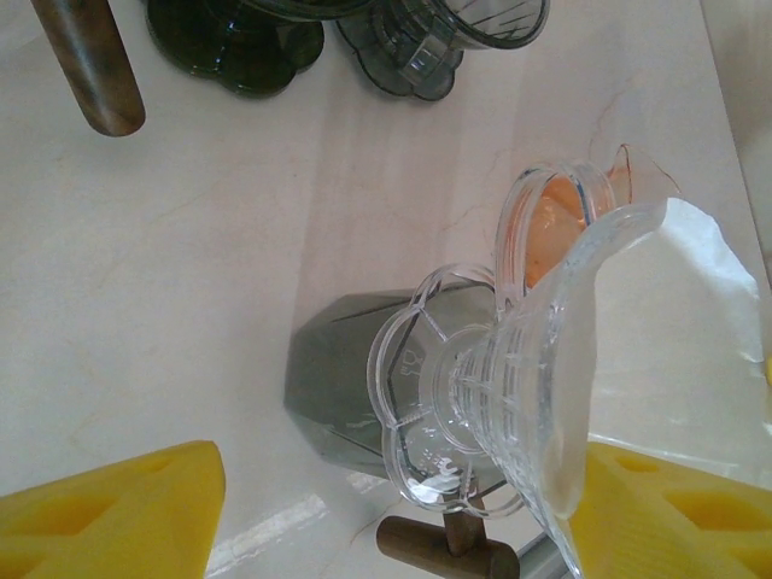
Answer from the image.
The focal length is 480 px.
The Euclidean distance from the gripper fingertips to the wooden handle is 135 millimetres.
